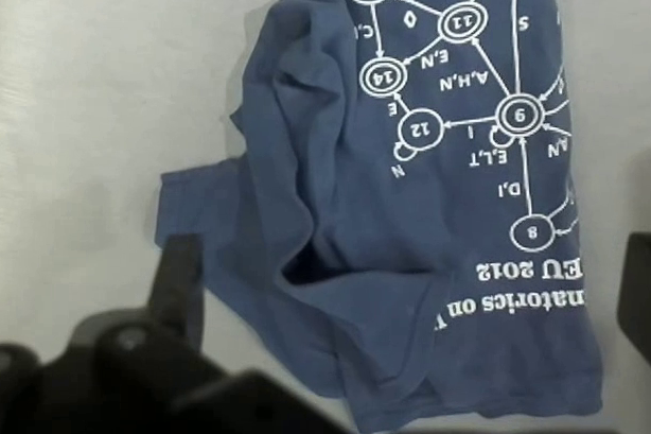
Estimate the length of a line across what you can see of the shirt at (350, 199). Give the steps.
Real size ~ 26.4 cm
Opposite edges: (156, 223), (570, 173)
Size in pixels = sqrt((570 - 156)**2 + (223 - 173)**2) = 417 px
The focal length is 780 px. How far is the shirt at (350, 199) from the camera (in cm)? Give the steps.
Depth = focal length * real size / size in pixels = 780 * 26.4 / 417 = 49.4 cm
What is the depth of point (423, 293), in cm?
47.8
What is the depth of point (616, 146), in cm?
51.3
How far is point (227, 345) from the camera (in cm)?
56.8
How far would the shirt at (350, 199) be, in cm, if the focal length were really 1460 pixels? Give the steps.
Depth = focal length * real size / size in pixels = 1460 * 26.4 / 417 = 92.4 cm
